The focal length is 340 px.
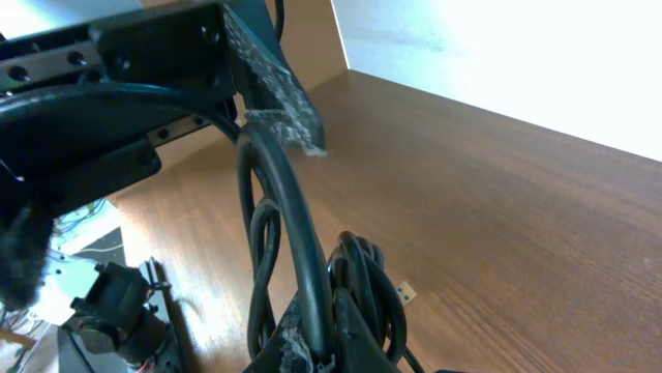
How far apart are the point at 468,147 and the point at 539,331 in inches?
14.73

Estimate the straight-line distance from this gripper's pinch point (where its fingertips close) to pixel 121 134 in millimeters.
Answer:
130

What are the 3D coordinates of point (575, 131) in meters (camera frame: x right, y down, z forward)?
(0.449, -0.098, 0.605)

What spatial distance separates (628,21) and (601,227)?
288 mm

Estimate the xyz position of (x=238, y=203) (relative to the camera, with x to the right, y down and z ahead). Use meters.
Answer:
(-0.196, 0.040, 0.731)

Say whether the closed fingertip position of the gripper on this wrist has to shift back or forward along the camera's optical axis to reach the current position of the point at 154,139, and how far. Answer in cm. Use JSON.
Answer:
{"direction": "forward", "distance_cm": 7.5}

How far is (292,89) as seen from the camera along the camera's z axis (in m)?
0.12

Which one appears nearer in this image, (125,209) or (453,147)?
(453,147)

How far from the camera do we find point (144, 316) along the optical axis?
448mm

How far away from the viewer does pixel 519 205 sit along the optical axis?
0.53m

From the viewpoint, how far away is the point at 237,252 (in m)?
0.62

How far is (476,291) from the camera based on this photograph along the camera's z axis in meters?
0.44

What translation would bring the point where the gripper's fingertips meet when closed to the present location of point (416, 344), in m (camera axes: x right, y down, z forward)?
(0.109, 0.163, 0.320)

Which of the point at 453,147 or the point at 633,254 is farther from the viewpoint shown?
the point at 453,147

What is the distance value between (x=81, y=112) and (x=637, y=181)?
26.74 inches

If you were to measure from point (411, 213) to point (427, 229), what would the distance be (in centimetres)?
4.4

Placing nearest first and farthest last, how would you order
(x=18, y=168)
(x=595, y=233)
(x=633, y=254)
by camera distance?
1. (x=18, y=168)
2. (x=633, y=254)
3. (x=595, y=233)

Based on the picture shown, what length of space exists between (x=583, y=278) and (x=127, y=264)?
77.9 centimetres

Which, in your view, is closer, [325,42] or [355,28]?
[355,28]

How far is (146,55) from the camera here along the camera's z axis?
145 millimetres

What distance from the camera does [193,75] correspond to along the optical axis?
0.16 meters

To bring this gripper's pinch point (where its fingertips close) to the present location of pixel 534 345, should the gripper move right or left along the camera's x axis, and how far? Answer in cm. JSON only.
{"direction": "right", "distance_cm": 23.5}

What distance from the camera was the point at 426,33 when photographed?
0.77 m

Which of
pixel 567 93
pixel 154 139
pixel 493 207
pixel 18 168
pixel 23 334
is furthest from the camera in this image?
pixel 23 334

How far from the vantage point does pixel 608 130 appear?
557mm

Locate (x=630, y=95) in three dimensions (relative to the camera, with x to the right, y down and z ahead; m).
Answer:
(0.461, -0.136, 0.507)

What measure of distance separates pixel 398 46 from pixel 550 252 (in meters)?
0.63
